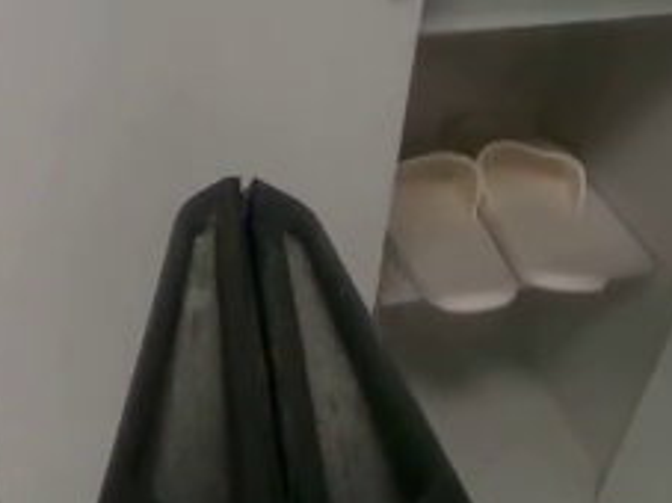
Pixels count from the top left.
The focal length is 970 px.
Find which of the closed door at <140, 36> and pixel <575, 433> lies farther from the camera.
pixel <575, 433>

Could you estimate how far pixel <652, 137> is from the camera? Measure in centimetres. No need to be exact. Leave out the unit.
77

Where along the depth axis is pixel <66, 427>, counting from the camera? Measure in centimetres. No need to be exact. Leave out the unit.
59

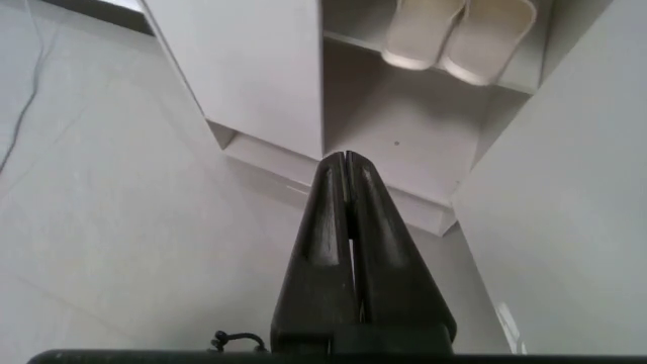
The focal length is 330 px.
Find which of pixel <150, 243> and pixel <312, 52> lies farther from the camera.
pixel <150, 243>

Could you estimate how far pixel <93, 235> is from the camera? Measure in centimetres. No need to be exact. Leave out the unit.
80

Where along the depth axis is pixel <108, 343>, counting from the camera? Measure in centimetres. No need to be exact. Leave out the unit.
69

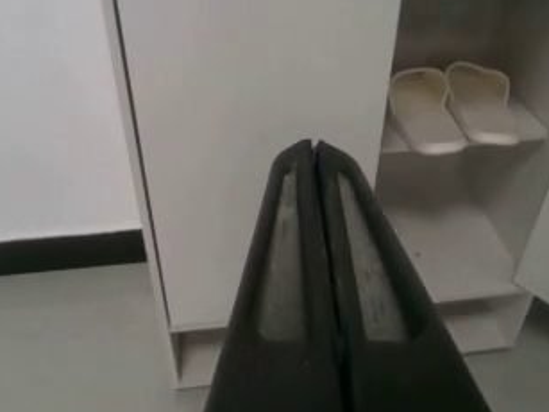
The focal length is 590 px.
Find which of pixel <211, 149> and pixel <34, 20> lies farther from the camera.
pixel <34, 20>

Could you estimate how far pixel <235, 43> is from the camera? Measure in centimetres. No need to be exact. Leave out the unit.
52

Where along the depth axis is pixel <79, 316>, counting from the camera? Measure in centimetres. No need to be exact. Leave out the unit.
97

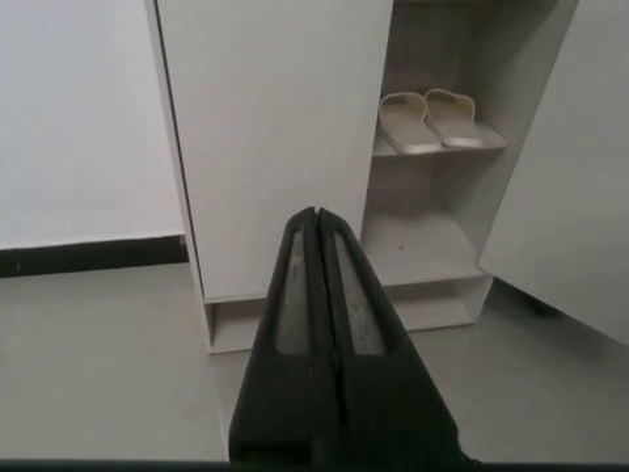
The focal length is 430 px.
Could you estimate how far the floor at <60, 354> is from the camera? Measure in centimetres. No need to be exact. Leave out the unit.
78

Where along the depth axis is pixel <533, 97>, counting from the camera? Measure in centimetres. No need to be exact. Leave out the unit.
64

